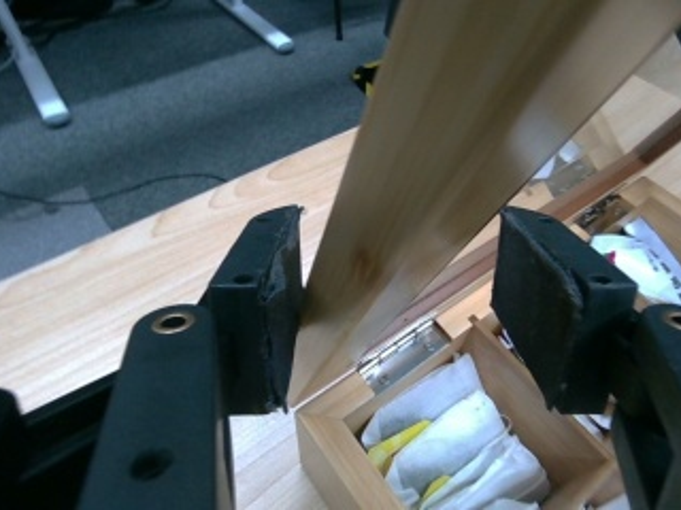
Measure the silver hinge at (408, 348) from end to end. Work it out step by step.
Real size ≈ 3.6 cm
Edges: (367, 379), (438, 328)
Size in the image = √((438 − 367)² + (379 − 328)²) = 87 px
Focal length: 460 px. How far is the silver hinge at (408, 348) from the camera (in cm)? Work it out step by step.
Depth = focal length × real size ÷ size in the image = 460 × 3.6 ÷ 87 = 19.0 cm
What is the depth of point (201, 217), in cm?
31.0
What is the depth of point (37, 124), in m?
1.32
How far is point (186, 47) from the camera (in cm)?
163.3
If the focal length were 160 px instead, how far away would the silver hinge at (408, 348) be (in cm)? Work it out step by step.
Depth = focal length × real size ÷ size in the image = 160 × 3.6 ÷ 87 = 6.6 cm
